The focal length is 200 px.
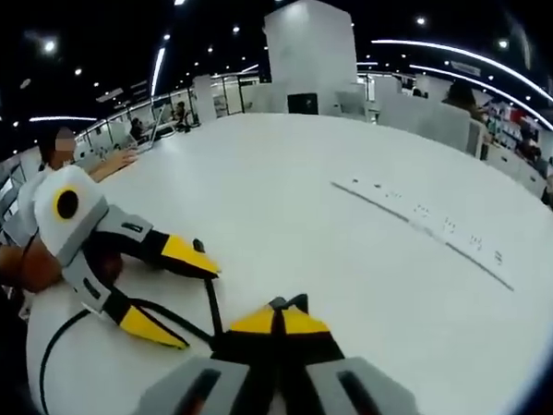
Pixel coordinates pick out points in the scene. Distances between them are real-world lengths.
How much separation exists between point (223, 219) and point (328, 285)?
0.479 feet

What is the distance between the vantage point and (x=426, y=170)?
0.306 metres

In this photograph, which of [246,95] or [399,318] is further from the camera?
[246,95]

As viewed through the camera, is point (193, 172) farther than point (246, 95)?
No

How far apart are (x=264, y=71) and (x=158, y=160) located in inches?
132.16

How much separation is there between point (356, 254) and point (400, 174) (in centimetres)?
22.1

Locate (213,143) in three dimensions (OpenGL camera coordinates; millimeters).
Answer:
(-217, 223, -625)

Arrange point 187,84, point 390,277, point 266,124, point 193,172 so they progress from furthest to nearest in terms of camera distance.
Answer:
point 187,84 → point 266,124 → point 193,172 → point 390,277

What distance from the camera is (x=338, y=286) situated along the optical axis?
0.136 meters

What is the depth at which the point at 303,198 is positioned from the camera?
0.827ft

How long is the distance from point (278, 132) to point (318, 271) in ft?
1.897

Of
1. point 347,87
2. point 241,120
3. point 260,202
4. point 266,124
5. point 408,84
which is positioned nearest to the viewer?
point 260,202

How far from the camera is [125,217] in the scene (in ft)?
0.468

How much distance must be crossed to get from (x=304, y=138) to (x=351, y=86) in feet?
7.191

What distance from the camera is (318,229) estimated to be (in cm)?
19.6

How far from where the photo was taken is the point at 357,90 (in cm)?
193.5

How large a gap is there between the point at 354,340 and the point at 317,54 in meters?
2.904

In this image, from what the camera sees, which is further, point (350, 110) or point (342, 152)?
point (350, 110)

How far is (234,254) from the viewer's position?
0.178 m

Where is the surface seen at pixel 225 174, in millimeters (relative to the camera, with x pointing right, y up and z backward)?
(-96, 64, -357)

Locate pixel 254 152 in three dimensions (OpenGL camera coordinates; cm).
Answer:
(-5.3, 13.2, -45.5)

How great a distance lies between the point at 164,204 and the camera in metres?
0.286

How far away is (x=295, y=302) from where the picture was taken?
4.90 inches
